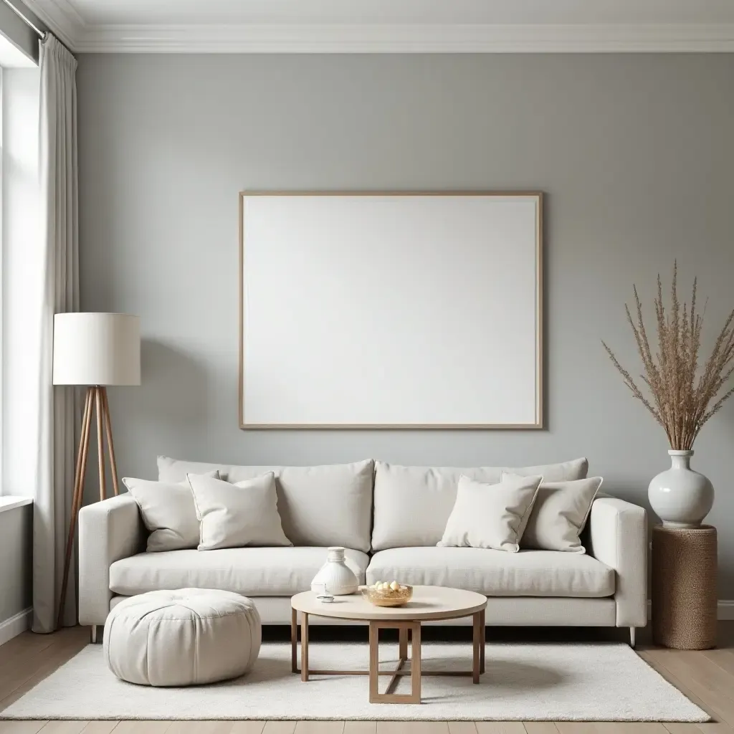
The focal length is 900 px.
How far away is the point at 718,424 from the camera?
5.05m

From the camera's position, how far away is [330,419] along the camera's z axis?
510cm

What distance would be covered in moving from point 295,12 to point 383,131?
2.59 ft

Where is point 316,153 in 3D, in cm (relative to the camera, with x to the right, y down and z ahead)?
(-29, -121, 512)

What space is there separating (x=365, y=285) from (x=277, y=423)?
3.03ft

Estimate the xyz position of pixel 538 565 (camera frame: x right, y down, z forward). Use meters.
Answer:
(0.79, 0.92, 4.16)

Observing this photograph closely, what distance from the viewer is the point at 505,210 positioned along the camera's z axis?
509 cm

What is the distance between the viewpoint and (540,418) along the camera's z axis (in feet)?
16.6

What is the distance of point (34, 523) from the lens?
464 centimetres

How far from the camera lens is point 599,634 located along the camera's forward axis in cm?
450

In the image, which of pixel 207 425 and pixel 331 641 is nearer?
pixel 331 641

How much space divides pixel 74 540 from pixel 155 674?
1598 millimetres

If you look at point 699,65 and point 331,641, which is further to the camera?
point 699,65

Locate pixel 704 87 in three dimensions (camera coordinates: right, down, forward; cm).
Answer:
(190, -158, 509)

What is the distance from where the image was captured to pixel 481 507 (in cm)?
445

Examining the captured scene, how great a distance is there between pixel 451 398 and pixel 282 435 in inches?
38.3

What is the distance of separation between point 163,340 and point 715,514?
3250 mm

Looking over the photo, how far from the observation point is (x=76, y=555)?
4.95m

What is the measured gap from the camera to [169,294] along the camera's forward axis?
5.14 m

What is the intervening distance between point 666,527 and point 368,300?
198cm
